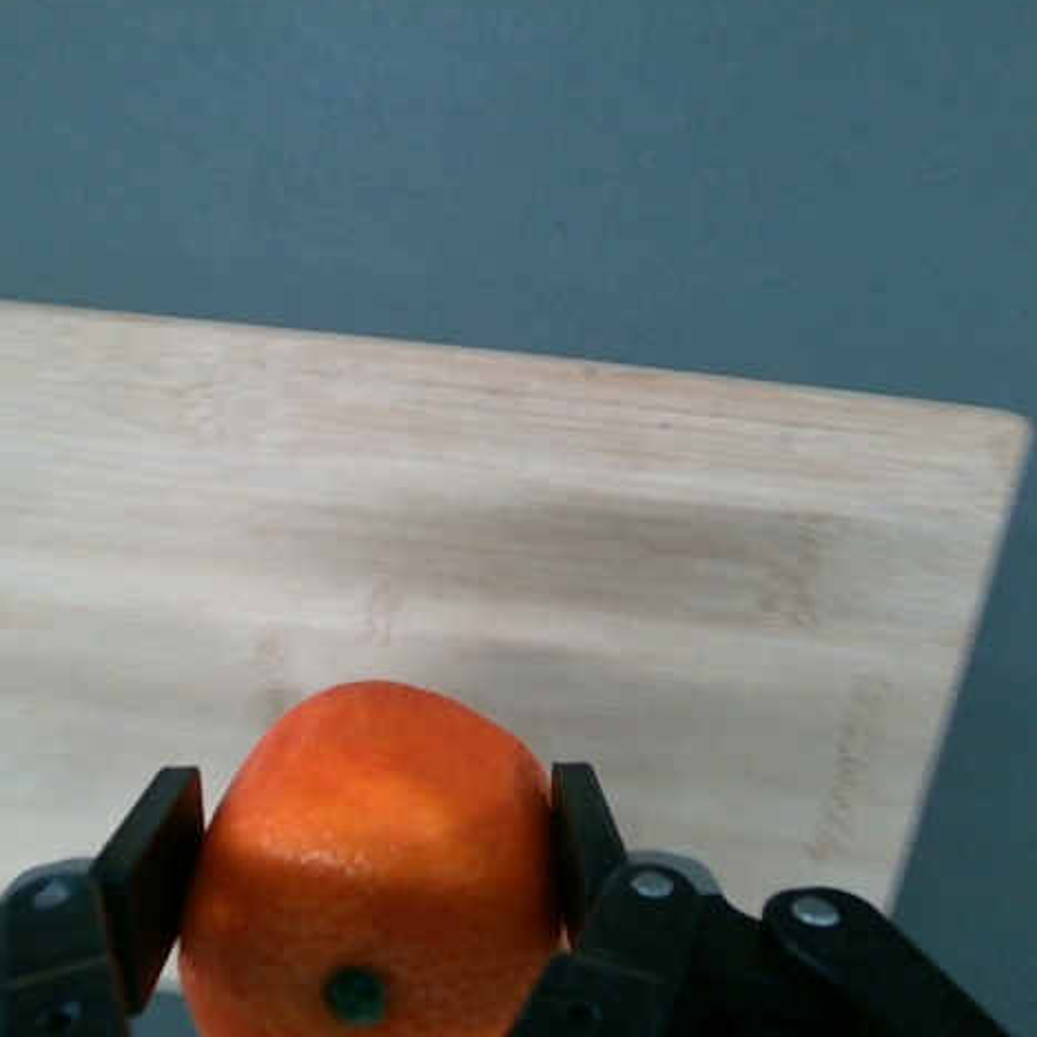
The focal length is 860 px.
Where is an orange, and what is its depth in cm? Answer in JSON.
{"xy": [373, 898], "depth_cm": 12.4}
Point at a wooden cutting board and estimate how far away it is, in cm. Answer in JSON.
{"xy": [703, 583], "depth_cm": 26.0}
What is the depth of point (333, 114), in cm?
24.3
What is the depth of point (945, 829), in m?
0.295
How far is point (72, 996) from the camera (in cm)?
8.6
